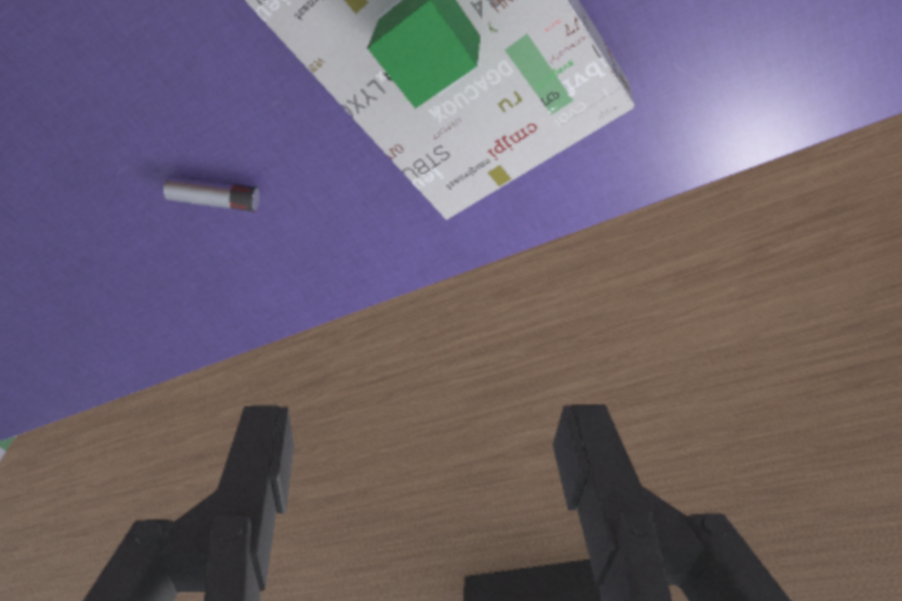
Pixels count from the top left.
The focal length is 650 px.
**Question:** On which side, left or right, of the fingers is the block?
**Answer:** Right.

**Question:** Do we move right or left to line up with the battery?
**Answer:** Left.

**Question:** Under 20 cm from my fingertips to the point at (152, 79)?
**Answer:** No.

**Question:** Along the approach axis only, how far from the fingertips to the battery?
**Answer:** 31.2 cm.

